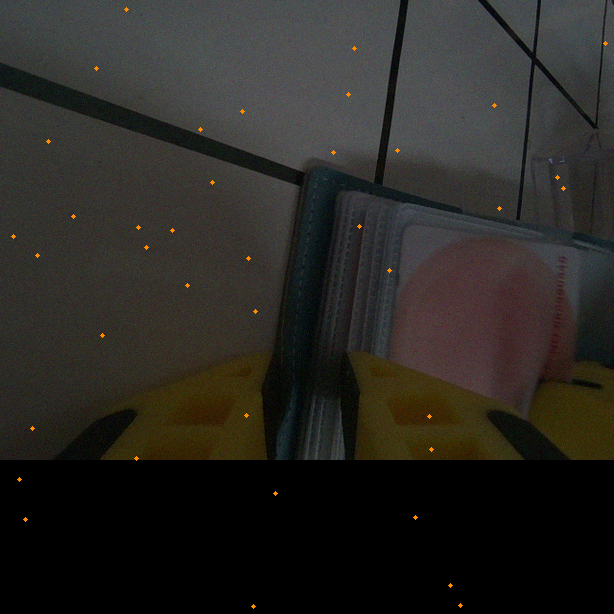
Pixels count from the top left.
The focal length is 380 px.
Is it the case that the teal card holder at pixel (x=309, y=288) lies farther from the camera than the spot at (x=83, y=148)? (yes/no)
yes

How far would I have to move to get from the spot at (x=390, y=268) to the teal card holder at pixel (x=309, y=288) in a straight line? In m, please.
0.021 metres

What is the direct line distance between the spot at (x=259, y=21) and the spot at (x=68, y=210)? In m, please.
0.063 metres

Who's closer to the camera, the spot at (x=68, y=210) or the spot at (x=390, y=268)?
the spot at (x=68, y=210)

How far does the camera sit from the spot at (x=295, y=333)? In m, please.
0.096 metres

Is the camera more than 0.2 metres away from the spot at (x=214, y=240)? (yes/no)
no

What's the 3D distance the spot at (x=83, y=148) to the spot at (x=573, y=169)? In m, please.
0.240 metres

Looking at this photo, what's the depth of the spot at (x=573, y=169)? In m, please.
0.212 metres

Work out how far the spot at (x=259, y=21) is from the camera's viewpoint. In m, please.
0.094 metres

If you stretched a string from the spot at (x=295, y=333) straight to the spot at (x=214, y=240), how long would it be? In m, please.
0.031 metres

